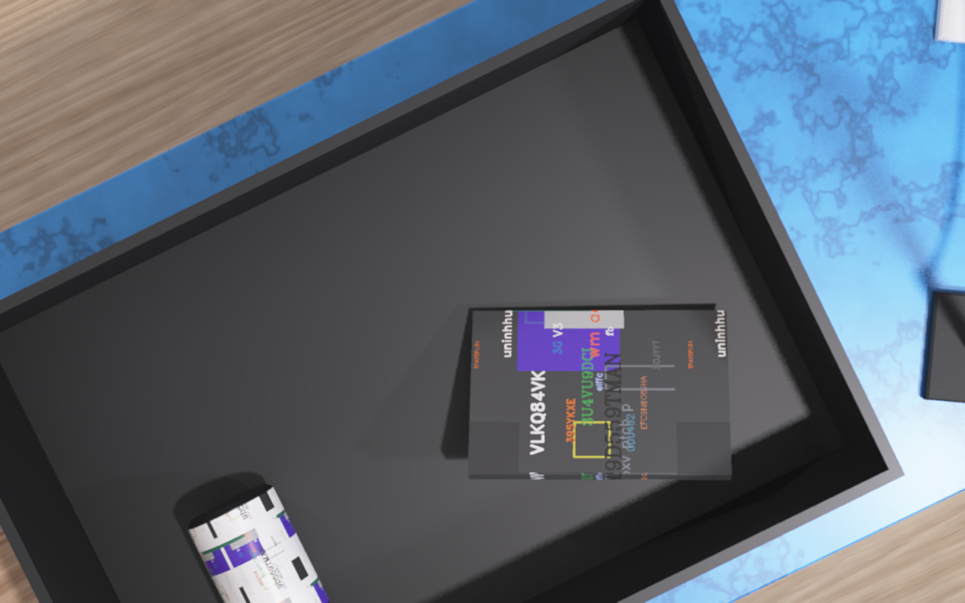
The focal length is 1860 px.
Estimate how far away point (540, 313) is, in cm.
148.7
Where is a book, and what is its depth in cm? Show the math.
Pixel: (599, 395)
Edge pixels: (470, 394), (728, 394)
Span in the image = 728 - 470 = 258 px
Actual span ≈ 20.1 cm
Depth = focal length * actual span / span in the image = 1860 * 20.1 / 258 = 144.9 cm
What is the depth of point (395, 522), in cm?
150.8
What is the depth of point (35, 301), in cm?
138.2
